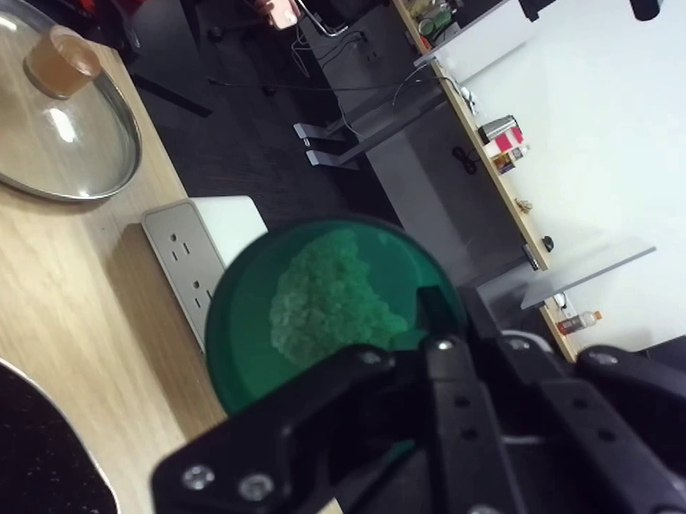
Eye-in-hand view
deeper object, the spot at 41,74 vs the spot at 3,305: the spot at 41,74
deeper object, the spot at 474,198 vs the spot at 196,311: the spot at 474,198
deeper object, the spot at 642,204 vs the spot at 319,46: the spot at 319,46
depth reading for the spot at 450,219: 12.4 ft
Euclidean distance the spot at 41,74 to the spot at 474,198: 11.7 ft
